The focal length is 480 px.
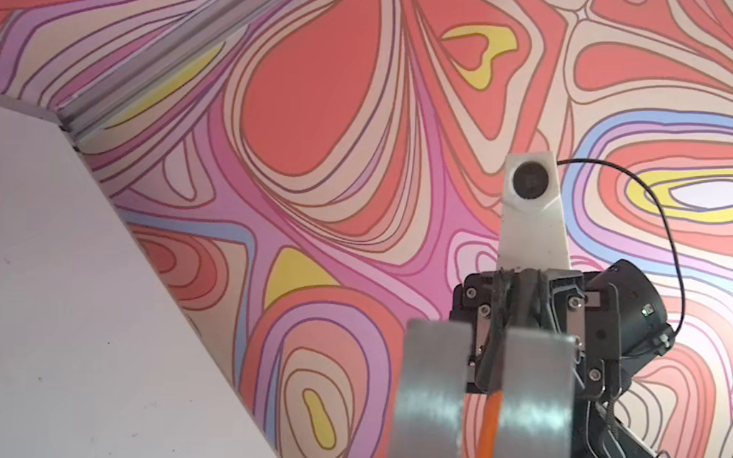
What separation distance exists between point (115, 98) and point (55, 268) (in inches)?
12.01

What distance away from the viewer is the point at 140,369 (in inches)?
20.96

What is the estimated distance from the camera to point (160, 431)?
497 millimetres

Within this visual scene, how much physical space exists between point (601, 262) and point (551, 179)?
0.448 metres

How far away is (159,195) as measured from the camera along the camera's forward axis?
75.9 centimetres

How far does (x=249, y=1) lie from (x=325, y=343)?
17.99 inches

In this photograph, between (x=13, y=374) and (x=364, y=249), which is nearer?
(x=13, y=374)

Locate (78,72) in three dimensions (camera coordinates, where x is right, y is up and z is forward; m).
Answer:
(-0.360, 0.181, 0.709)

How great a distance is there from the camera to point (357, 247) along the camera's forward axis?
2.367 ft

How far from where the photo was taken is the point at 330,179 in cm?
72.9

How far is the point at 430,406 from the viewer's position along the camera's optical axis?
0.070m

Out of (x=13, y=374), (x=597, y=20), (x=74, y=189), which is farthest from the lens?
(x=597, y=20)

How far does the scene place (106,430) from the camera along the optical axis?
444 mm

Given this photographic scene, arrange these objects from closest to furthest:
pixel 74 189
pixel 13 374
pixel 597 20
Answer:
1. pixel 13 374
2. pixel 74 189
3. pixel 597 20

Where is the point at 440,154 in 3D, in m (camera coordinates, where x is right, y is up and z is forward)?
(0.113, 0.099, 0.709)

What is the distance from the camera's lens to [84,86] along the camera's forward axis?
0.732 metres

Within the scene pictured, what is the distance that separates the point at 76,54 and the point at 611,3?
0.709 metres

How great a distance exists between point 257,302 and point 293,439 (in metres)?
0.202

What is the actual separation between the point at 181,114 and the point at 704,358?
0.846 metres

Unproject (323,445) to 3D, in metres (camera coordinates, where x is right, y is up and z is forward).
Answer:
(-0.062, -0.311, 0.721)

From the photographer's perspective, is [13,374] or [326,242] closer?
[13,374]

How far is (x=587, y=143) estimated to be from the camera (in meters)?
0.682
